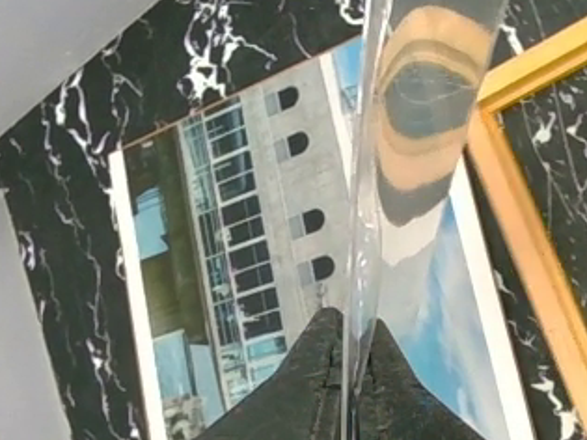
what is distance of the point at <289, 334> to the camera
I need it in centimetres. 57.7
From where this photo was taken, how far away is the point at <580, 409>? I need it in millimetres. 451
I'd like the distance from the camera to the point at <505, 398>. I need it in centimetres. 48.4
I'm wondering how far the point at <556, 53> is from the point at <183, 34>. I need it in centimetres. 31.9
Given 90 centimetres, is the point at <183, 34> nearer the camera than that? Yes
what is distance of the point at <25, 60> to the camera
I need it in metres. 0.720
